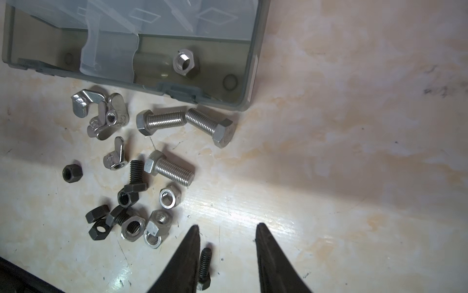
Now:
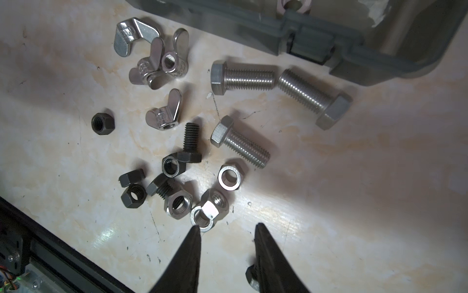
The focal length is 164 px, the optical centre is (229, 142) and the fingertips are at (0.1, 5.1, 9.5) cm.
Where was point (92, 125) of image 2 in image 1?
[63, 176]
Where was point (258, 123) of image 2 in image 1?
[183, 150]
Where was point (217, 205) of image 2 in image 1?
[158, 223]
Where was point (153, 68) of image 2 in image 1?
[101, 124]
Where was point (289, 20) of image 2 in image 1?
[165, 84]
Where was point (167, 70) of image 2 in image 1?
[110, 124]
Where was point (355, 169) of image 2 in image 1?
[254, 173]
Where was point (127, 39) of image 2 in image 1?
[81, 105]
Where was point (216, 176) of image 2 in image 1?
[159, 199]
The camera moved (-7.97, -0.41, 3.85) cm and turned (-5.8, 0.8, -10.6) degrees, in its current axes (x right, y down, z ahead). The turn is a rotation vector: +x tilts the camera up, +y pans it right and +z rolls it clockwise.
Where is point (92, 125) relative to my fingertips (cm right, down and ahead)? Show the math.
Match in image 1: (63, 176)
Lens distortion: small
With the camera's turn undone = (63, 176) rotated by (5.8, -0.8, 10.6) degrees = (57, 128)
Shift in x = 57 − 92 = -35 px
Pixels from centre = 57 − 229 = -172 px
Depth = (focal length × move right − pixels from centre × move ahead) ÷ shift = (164 × (-7.97) − (-172) × 3.85) ÷ (-35) = (-1307.08 − (-662.2)) ÷ (-35) = -644.88 ÷ (-35) = 18.4 cm
Right of the camera = (x − centre x) × depth ÷ focal length = (92 − 229) × 18.4 ÷ 164 = -15.4 cm
Down from the camera = (y − centre y) × depth ÷ focal length = (125 − 142) × 18.4 ÷ 164 = -1.9 cm
Offset = (right, down, depth) − fingertips = (-15.4, -1.9, 18.4) − (0.1, 5.1, 9.5) = (-15.5, -7.0, 8.9) cm
Would the fingertips close on that exact spot? no
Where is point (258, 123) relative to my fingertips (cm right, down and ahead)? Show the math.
Match in image 1: (183, 150)
Lens distortion: small
With the camera's turn undone = (183, 150) rotated by (5.8, -0.8, 10.6) degrees = (181, 125)
Shift in x = 181 − 258 = -77 px
Pixels from centre = 181 − 229 = -48 px
Depth = (focal length × move right − pixels from centre × move ahead) ÷ shift = (164 × (-7.97) − (-48) × 3.85) ÷ (-77) = (-1307.08 − (-184.8)) ÷ (-77) = -1122.28 ÷ (-77) = 14.6 cm
Right of the camera = (x − centre x) × depth ÷ focal length = (258 − 229) × 14.6 ÷ 164 = 2.6 cm
Down from the camera = (y − centre y) × depth ÷ focal length = (123 − 142) × 14.6 ÷ 164 = -1.7 cm
Offset = (right, down, depth) − fingertips = (2.6, -1.7, 14.6) − (0.1, 5.1, 9.5) = (2.5, -6.8, 5.1) cm
Would the fingertips close on that exact spot? no
